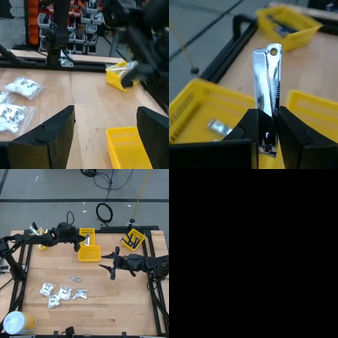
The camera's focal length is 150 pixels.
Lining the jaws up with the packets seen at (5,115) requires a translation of 21 cm to the left and 14 cm down.
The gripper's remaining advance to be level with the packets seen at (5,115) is 21 cm.
